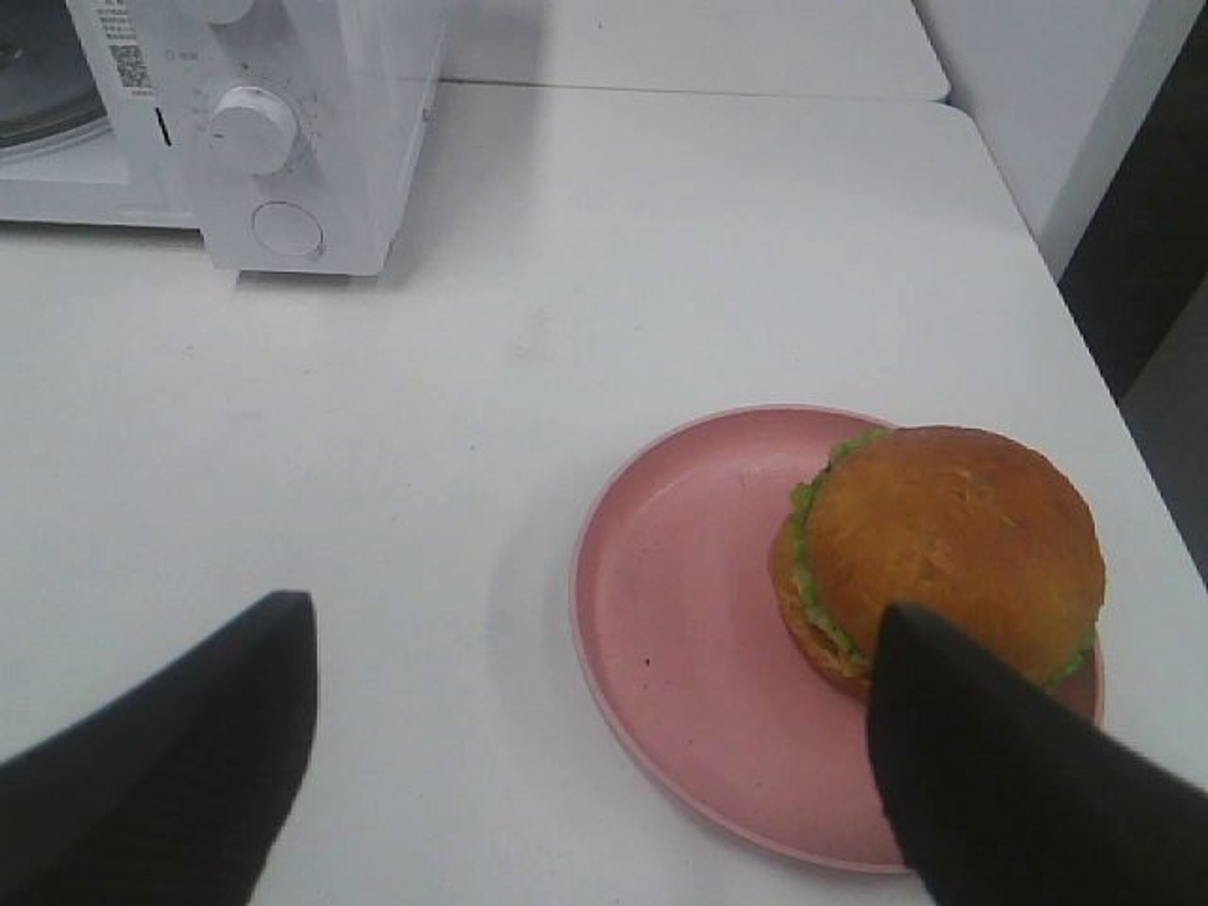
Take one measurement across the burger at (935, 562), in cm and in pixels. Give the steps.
Actual size ~ 11.7 cm
Opposite edges: (771, 565), (1103, 559)
Apparent size = sqrt((1103 - 771)**2 + (565 - 559)**2) = 332 px
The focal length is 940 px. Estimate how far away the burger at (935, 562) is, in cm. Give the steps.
Depth = focal length * actual size / apparent size = 940 * 11.7 / 332 = 33.1 cm
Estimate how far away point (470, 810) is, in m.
0.342
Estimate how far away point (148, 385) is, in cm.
47.9
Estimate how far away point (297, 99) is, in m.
0.443
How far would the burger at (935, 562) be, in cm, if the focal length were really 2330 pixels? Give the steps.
Depth = focal length * actual size / apparent size = 2330 * 11.7 / 332 = 82.1 cm
